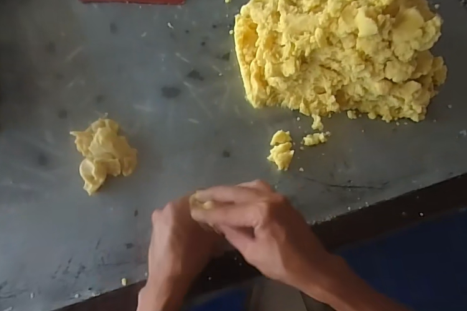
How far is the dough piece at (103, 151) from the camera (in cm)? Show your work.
Opposite edges: (99, 118), (126, 176)
Physical span ≈ 8.7 cm
Span in pixels = √((126 - 99)² + (176 - 118)²) = 64 px
Focal length ≈ 350 px
Distance from the camera = focal length × physical span / span in pixels = 350 × 8.7 / 64 = 47.6 cm
